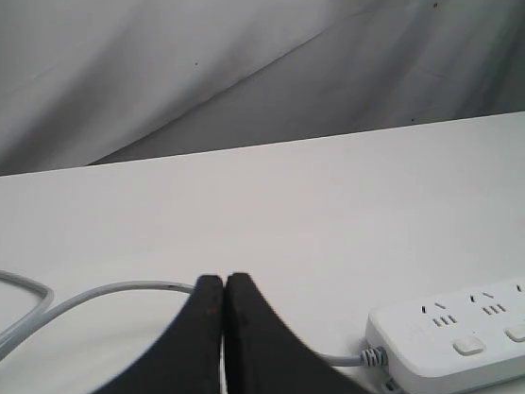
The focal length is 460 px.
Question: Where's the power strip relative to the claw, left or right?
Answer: Right

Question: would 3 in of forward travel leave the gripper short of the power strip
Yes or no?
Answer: Yes

